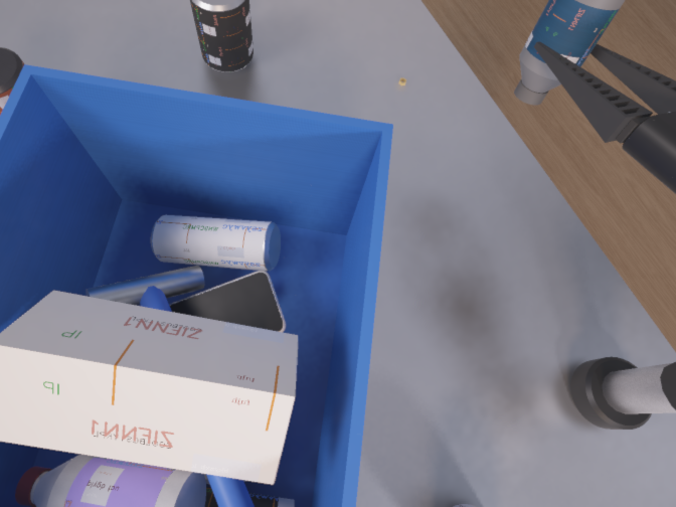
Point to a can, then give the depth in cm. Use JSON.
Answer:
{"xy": [216, 242], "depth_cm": 46.3}

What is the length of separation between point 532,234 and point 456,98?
22.7cm

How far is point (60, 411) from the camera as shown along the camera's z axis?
0.872 feet

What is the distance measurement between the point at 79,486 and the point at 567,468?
480 millimetres

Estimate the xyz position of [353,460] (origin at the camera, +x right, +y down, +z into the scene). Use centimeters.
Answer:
(0.9, 12.6, 27.6)

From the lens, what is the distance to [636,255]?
4.569 ft

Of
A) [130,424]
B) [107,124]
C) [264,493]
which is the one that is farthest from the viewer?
[264,493]

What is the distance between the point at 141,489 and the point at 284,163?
298mm

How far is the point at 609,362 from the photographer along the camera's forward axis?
513mm

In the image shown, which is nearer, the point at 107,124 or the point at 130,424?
the point at 130,424

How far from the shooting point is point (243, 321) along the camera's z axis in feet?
1.53

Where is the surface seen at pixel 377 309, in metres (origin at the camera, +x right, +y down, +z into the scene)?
(0.046, 0.066, 0.539)

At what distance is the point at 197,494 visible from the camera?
368 millimetres

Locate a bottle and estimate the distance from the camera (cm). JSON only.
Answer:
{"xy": [110, 485], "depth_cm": 34.0}

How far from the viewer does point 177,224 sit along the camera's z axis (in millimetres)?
474

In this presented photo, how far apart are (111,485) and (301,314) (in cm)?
25.1

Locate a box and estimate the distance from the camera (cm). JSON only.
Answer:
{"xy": [144, 386], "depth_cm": 26.2}

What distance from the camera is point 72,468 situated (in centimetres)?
35.3

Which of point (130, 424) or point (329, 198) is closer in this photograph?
point (130, 424)

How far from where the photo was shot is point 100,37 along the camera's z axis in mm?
632
